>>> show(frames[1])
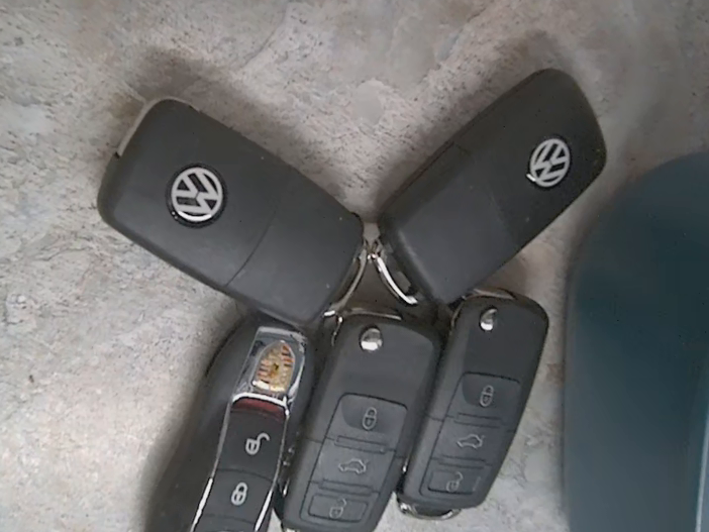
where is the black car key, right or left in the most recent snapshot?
Left.
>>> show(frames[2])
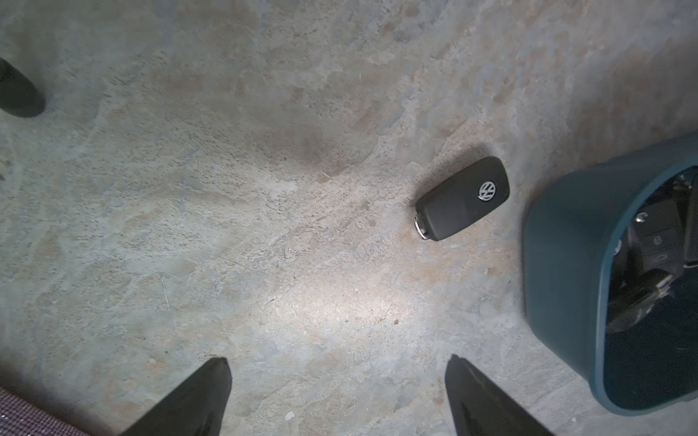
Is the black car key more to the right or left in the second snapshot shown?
Right.
